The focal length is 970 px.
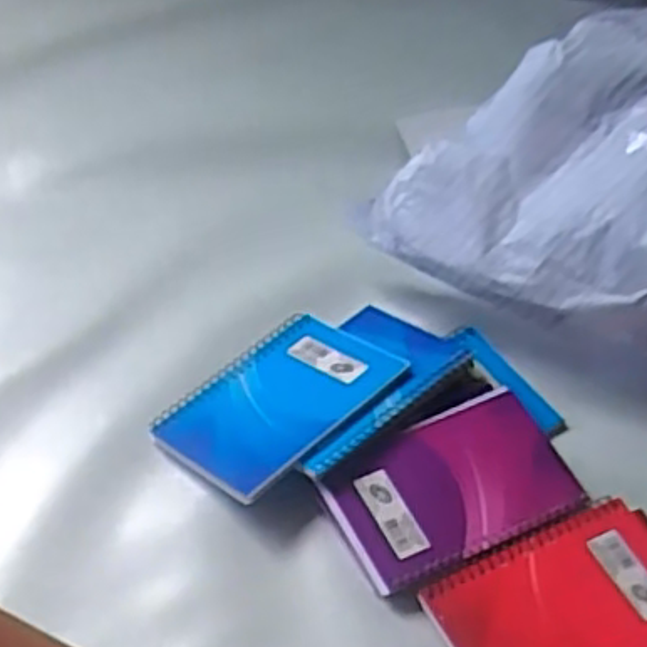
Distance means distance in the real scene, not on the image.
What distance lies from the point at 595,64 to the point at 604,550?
27.1 centimetres

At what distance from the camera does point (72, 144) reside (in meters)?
0.68

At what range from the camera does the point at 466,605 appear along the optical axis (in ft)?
1.60

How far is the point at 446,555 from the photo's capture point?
50.1 cm

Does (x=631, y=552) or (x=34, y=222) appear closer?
(x=631, y=552)

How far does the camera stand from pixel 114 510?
0.51 metres

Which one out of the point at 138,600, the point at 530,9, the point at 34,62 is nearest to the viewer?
the point at 138,600

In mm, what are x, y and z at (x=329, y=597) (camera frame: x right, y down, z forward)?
(3, 143, 491)

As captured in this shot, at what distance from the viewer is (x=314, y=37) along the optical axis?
2.591 feet

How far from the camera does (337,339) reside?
0.59 meters

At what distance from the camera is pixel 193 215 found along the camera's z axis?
66.0cm

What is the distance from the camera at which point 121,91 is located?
0.73 m

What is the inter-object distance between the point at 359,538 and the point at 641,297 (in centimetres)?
20.2

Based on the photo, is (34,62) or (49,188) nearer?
(49,188)

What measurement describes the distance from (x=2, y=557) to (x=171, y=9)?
49.0 cm

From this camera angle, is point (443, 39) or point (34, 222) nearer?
point (34, 222)

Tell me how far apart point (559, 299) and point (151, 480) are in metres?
0.25

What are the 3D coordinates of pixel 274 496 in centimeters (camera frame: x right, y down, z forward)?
(-2.7, 9.5, 52.1)

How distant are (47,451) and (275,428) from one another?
0.419ft

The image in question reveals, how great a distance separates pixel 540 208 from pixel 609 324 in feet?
0.25

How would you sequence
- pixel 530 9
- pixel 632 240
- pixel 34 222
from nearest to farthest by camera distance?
1. pixel 632 240
2. pixel 34 222
3. pixel 530 9

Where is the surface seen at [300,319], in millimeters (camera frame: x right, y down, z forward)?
(-15, -1, 607)

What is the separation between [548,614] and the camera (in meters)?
0.49
